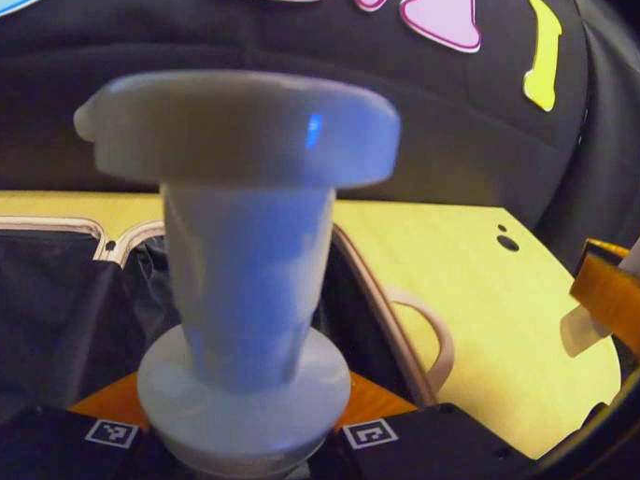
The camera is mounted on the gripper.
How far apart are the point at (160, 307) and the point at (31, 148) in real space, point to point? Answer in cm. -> ~32.0 centimetres
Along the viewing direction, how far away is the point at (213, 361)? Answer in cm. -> ~6.6 centimetres
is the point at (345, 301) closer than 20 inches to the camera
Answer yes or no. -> yes
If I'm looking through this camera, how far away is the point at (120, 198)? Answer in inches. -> ~14.9 inches
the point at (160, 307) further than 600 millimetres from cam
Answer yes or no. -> no
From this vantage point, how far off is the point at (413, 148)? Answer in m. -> ~0.441 metres
